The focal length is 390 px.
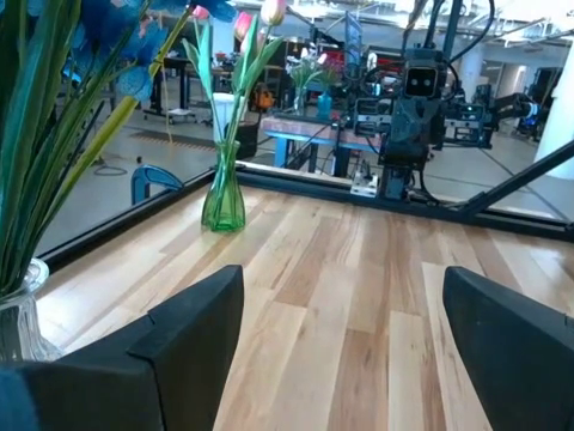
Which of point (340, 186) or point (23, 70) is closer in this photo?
point (23, 70)

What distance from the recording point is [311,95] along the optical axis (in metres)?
2.21

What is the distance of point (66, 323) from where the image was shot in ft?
1.22

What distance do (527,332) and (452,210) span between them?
705 millimetres

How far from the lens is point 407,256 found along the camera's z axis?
56.7 centimetres

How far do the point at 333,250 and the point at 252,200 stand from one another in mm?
227

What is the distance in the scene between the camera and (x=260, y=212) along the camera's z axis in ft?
2.22

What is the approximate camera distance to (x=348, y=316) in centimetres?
41.7

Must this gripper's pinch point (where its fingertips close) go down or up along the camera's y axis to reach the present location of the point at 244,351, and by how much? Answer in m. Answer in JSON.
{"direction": "down", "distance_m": 0.104}

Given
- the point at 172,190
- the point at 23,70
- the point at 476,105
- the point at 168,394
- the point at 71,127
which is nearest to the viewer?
the point at 168,394

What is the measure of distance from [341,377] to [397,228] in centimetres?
38.5

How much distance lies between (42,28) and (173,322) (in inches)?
5.23

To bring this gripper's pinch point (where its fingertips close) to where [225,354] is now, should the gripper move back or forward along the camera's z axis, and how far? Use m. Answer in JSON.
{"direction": "back", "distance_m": 0.018}

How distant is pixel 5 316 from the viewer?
18.4 centimetres

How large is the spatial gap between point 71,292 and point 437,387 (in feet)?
1.23

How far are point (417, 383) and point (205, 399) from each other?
306mm

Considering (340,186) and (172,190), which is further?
(340,186)

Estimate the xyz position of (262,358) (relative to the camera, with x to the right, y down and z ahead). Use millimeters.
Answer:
(-21, 128, 348)

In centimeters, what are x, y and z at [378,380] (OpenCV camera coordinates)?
(8.1, 14.4, 33.3)

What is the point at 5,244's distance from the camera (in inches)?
6.85

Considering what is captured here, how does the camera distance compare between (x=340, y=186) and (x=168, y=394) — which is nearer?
(x=168, y=394)

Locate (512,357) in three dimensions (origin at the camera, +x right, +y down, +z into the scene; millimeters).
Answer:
(45, 28, 73)

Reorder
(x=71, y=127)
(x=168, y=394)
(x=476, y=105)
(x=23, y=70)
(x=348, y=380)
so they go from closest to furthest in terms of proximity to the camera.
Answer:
(x=168, y=394) → (x=23, y=70) → (x=71, y=127) → (x=348, y=380) → (x=476, y=105)

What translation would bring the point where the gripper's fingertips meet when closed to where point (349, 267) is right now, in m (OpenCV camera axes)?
(0.068, 0.050, 0.413)

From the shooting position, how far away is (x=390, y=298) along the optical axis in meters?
0.46

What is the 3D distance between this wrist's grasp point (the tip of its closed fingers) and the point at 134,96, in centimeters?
14.0

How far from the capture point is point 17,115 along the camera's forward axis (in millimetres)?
154
